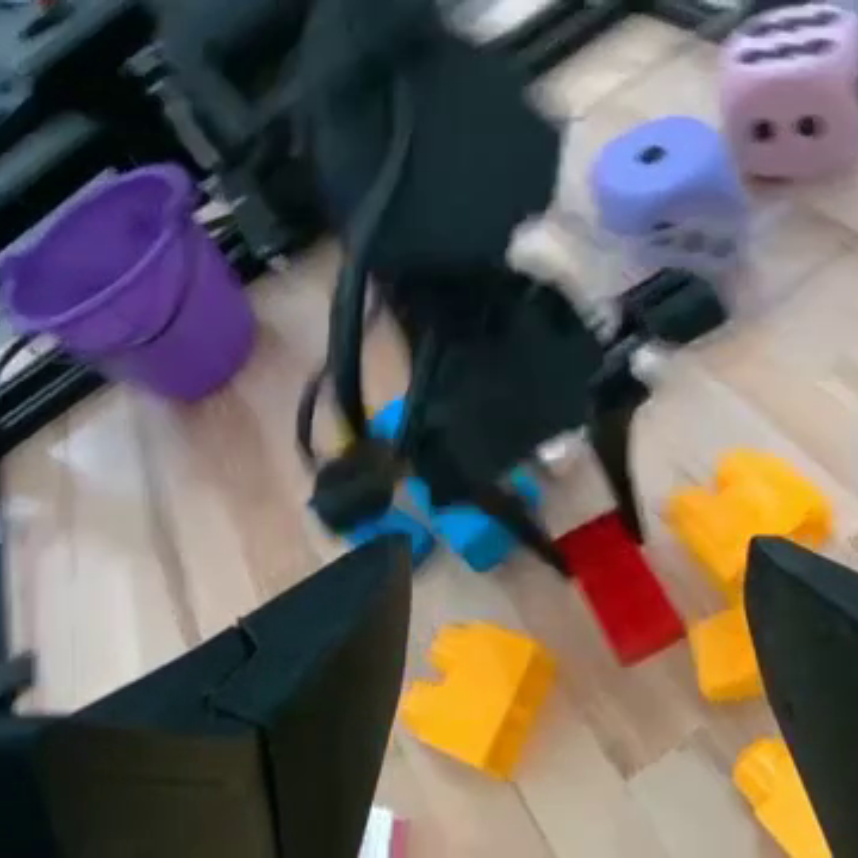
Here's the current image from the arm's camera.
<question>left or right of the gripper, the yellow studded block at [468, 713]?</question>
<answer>Left</answer>
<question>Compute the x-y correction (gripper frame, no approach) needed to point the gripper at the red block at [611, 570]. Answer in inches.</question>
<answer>1.4 inches to the right, 4.8 inches down</answer>
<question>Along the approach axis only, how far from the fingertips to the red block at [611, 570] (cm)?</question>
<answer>20.5 centimeters</answer>
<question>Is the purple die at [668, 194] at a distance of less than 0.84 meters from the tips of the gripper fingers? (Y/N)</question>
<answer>Y</answer>
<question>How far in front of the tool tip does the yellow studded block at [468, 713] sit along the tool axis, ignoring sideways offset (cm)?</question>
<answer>19.9 centimeters</answer>
